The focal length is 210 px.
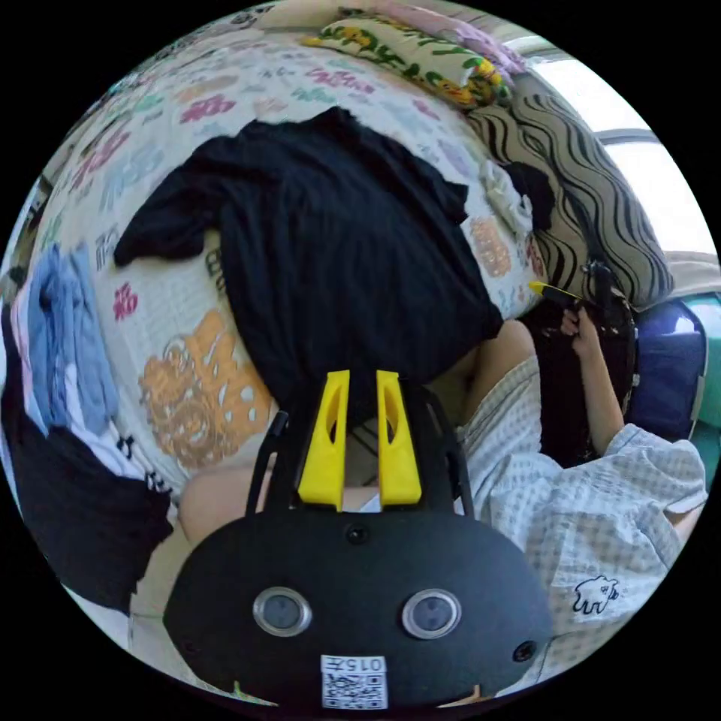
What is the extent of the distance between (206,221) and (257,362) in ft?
0.73

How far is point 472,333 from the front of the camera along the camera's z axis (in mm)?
427

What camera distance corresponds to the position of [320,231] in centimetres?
27.6

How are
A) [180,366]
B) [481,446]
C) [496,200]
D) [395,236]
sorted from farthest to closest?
[496,200] > [481,446] > [395,236] > [180,366]

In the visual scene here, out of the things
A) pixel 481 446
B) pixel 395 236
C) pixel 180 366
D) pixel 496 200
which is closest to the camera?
pixel 180 366

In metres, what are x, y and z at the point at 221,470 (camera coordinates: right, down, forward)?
(-0.221, 0.157, 0.256)

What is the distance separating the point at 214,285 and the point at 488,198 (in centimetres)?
81.5

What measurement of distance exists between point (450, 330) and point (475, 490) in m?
0.31

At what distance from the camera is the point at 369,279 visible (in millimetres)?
316

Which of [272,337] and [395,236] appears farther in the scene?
[395,236]

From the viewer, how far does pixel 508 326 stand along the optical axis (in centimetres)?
51.4

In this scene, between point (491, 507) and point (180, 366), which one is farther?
point (491, 507)

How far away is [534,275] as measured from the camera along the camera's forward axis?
2.087 ft

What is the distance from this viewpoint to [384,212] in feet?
1.04

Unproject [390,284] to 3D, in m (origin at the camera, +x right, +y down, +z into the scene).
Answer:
(0.043, -0.139, 0.331)

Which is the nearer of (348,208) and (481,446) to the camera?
(348,208)

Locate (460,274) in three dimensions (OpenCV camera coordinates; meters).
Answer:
(0.200, -0.197, 0.390)

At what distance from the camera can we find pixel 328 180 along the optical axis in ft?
0.89

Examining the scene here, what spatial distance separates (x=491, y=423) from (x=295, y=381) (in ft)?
1.38

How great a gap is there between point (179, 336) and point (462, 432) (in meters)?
0.59

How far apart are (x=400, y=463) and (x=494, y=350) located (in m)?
0.56

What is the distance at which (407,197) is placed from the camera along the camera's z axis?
0.33m

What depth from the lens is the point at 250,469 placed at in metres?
0.28
